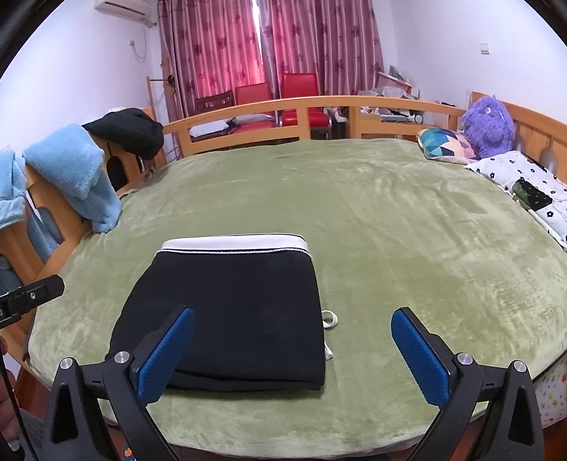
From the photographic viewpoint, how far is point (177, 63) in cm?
188.1

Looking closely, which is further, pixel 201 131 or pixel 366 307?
pixel 201 131

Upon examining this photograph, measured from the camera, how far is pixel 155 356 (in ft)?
0.22

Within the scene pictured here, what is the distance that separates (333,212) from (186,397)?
508 millimetres

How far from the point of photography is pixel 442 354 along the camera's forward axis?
6.3 cm

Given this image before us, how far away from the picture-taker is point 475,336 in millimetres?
234

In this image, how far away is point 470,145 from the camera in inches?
33.06

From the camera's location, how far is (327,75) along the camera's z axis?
2028 mm

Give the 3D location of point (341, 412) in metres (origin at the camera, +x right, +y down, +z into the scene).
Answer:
(0.067, 0.214, 0.205)

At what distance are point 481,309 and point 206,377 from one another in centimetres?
43.0

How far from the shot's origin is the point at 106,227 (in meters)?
0.67

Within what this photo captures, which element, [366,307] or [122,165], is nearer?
[366,307]

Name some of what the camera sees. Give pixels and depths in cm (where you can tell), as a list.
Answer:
- dotted white pillow [563, 213]
- purple plush toy [487, 124]
- patterned cushion [445, 143]: 85.8 cm

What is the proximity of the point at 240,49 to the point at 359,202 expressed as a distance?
7.558 ft

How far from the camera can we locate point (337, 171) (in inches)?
31.68

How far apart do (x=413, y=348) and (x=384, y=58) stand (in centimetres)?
287.1

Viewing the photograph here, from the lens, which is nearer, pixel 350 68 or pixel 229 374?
pixel 229 374

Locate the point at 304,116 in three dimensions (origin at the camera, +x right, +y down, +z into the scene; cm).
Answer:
(10.0, -57.9, 107.9)
